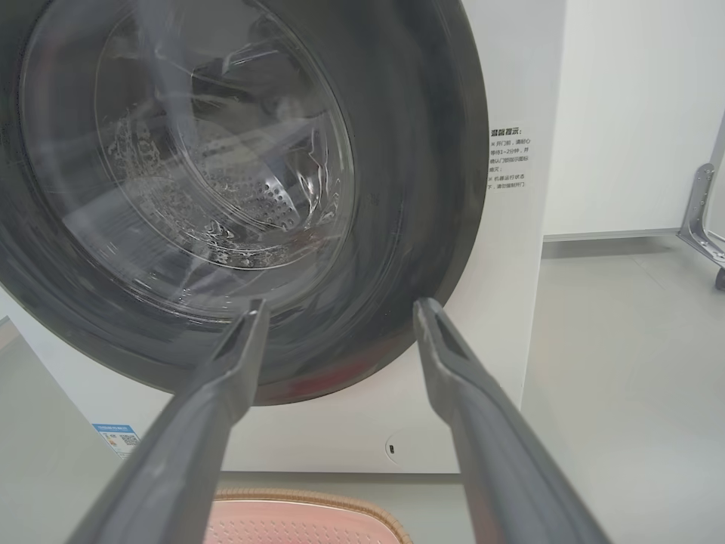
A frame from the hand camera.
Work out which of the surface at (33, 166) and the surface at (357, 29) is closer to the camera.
That's the surface at (357, 29).

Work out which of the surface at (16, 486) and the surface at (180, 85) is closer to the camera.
That's the surface at (180, 85).

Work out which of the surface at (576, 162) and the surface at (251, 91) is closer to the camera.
That's the surface at (251, 91).

